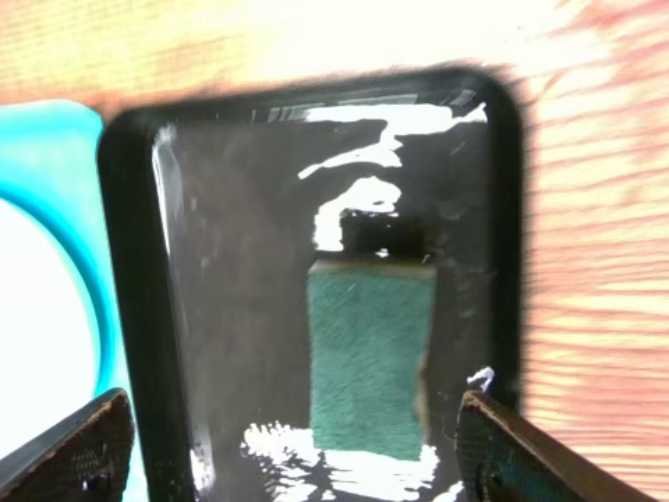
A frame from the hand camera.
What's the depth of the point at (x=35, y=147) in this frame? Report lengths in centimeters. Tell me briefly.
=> 25.2 cm, roughly.
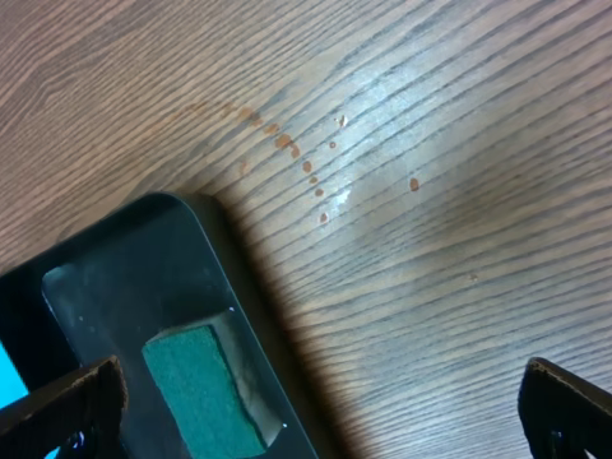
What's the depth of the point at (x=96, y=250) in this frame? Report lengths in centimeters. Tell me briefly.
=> 30.1 cm, roughly.
